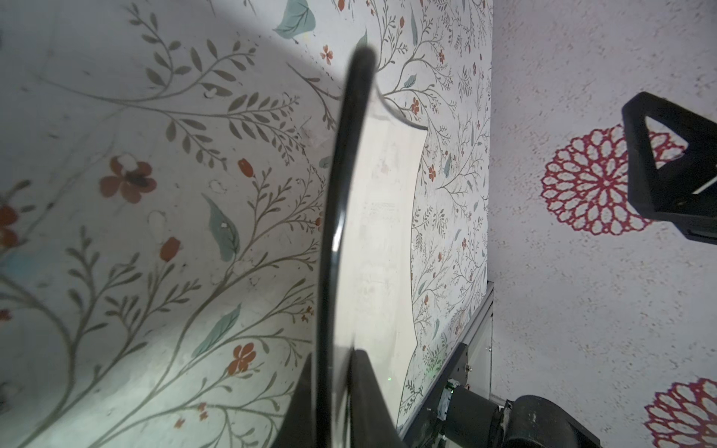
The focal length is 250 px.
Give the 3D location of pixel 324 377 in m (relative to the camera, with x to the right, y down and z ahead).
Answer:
(-0.003, 0.037, 0.064)

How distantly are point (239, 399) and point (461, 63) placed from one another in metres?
0.418

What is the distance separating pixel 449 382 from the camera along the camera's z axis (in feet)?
1.141

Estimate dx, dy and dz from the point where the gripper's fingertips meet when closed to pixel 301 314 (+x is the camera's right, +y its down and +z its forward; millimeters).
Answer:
(-23, 5, 67)

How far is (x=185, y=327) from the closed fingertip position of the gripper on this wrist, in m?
0.071

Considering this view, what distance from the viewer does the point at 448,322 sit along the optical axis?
370 mm

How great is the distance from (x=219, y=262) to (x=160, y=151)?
5.2 cm

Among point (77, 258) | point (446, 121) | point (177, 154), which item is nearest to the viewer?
point (77, 258)

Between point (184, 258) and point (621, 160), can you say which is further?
point (621, 160)

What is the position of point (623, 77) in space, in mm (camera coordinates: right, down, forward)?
(444, -209, 390)

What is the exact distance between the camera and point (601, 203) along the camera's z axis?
43.3 centimetres

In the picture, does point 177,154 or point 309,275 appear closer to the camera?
point 177,154

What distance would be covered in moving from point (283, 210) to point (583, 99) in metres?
0.557

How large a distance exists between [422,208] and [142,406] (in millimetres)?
264

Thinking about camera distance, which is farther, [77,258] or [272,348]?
[272,348]

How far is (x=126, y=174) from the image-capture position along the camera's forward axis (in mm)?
96

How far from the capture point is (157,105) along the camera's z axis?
102 millimetres

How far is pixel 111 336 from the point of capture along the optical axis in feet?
0.312

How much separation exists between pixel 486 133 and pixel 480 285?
270mm

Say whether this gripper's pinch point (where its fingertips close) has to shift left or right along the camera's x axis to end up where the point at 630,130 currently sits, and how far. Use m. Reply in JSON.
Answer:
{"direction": "right", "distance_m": 0.218}

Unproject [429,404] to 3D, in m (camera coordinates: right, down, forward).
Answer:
(0.117, 0.216, 0.317)

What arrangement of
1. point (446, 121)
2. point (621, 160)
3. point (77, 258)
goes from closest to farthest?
point (77, 258), point (446, 121), point (621, 160)

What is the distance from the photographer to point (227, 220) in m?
0.125

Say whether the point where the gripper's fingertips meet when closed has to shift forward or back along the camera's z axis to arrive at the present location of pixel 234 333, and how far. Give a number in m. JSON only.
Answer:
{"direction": "forward", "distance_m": 0.036}

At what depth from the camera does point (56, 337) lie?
85mm

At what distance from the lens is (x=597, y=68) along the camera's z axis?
0.405 m

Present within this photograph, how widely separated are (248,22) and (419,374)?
353mm
